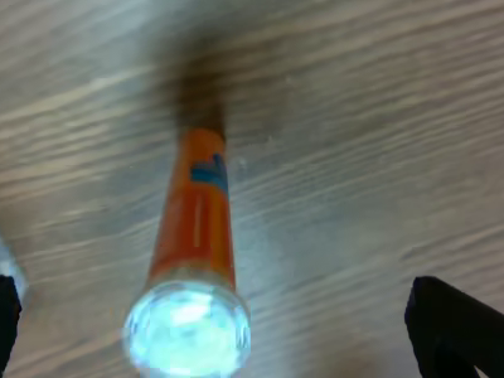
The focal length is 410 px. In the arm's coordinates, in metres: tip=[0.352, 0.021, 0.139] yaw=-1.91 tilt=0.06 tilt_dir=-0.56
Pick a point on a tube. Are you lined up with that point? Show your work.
Tube: pixel (200, 221)
Spot straight below the gripper: (204, 118)
Offset right in the image: about -0.002 m
Offset up in the image: about -0.007 m
Image right, in the arm's axes = (cos(yaw), sin(yaw)) = (cos(-1.91), sin(-1.91)) = (-0.333, -0.943)
Image up, in the arm's axes = (-sin(yaw), cos(yaw)) = (0.943, -0.333)
Move = offset right * image right + offset up * image up = -0.002 * (-0.333, -0.943) + (-0.007) * (0.943, -0.333) = (-0.006, 0.004) m
New position = tip + move = (0.352, 0.021) + (-0.006, 0.004) = (0.346, 0.025) m
Distance to move = sqrt((-0.006)^2 + 0.004^2) = 0.007 m
Lined up (within 0.02 m)? 0.007 < 0.02, so yes
